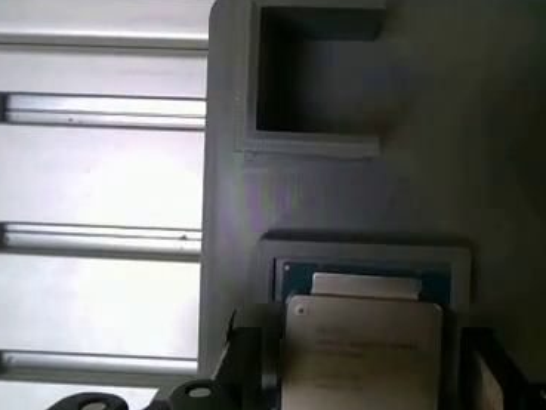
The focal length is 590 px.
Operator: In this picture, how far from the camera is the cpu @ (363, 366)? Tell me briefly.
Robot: About 15.6 centimetres.
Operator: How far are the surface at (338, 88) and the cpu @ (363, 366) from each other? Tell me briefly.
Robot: Roughly 7.6 centimetres in a straight line.
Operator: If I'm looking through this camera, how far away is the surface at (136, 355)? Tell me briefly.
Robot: 18.6 centimetres from the camera.
